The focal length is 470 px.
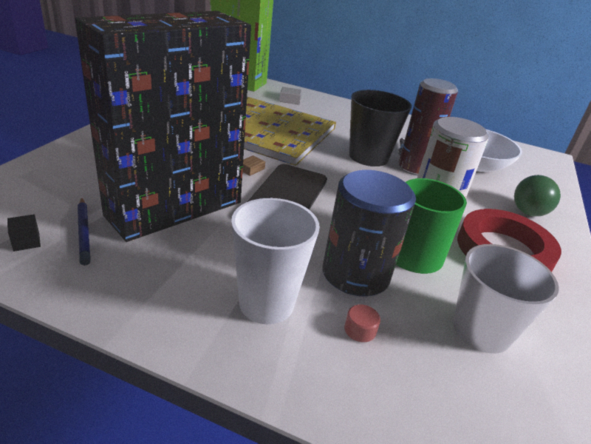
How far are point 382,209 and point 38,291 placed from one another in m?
0.32

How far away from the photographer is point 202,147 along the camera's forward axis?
1.664ft

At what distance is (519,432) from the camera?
370mm

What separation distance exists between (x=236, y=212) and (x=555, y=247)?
38.6 cm

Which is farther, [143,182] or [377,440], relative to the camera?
[143,182]

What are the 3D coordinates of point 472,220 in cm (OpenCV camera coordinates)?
(21.8, -0.2, 57.8)

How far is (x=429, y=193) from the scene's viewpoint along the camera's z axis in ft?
1.76

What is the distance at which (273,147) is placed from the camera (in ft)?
2.30

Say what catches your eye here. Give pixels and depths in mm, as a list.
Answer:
- can [453, 152]: 548 mm
- cup [272, 266]: 380 mm

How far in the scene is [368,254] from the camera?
441mm

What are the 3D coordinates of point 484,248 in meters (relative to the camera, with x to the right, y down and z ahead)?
(0.179, 0.025, 0.443)

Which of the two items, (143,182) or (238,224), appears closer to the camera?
(238,224)

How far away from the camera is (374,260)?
0.45m

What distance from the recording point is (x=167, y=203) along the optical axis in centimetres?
51.3

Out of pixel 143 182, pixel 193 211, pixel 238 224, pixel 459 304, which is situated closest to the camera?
pixel 238 224

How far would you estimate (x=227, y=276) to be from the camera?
47.9cm

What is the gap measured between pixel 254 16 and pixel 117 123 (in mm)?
510

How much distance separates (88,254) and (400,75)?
2.501ft
